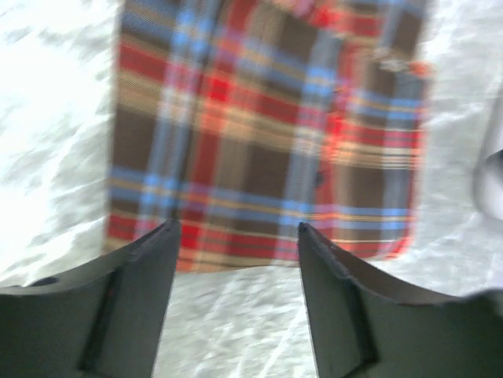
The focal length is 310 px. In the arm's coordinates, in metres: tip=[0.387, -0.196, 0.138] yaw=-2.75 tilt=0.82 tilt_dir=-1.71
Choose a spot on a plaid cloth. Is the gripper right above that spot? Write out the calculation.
Plaid cloth: at (264, 120)
Spot straight below the gripper: (182, 191)
Offset right in the image: about 0.068 m
Offset up in the image: about 0.054 m
Image right, in the arm's axes = (cos(yaw), sin(yaw)) = (cos(-2.75), sin(-2.75)) = (-0.924, -0.382)
Image up, in the arm's axes = (-sin(yaw), cos(yaw)) = (0.382, -0.924)
Move = offset right * image right + offset up * image up = 0.068 * (-0.924, -0.382) + 0.054 * (0.382, -0.924) = (-0.042, -0.076) m
Target = tip + move = (0.387, -0.196) + (-0.042, -0.076) = (0.345, -0.272) m
Length of the move = sqrt((-0.042)^2 + (-0.076)^2) = 0.087 m
Lined up (within 0.02 m)? 0.087 >= 0.02, so no
